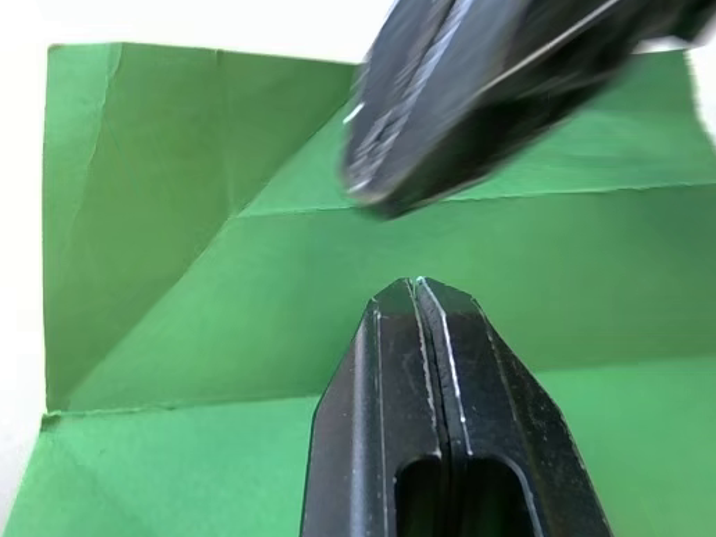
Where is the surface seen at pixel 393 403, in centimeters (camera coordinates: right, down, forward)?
(0.4, 1.5, 6.3)

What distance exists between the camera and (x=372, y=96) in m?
0.08

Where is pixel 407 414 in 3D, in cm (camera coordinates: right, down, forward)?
(0.6, 1.6, 6.2)

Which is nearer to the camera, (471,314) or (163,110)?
(471,314)

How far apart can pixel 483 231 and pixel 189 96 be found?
6.5 centimetres

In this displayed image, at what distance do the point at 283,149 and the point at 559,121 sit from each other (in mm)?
58

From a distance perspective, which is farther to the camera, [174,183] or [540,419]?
[174,183]

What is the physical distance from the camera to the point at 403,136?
76mm

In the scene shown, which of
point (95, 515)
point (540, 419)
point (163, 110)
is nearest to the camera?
point (540, 419)

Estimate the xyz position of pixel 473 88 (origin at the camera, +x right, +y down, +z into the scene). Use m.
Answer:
(0.014, -0.022, 0.067)

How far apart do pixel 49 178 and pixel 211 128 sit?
0.03 metres

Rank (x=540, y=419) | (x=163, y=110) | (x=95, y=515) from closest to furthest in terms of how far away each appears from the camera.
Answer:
(x=540, y=419)
(x=95, y=515)
(x=163, y=110)

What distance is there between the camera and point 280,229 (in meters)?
0.10

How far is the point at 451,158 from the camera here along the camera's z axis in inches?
2.94

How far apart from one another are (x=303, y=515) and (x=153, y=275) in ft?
0.19

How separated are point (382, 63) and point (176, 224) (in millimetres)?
50

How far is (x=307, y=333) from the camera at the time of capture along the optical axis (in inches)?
3.79

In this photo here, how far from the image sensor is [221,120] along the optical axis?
11.2cm

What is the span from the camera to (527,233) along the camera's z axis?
108mm

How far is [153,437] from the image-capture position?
90mm

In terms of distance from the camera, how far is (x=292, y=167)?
4.43 inches

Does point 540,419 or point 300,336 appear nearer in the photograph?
point 540,419
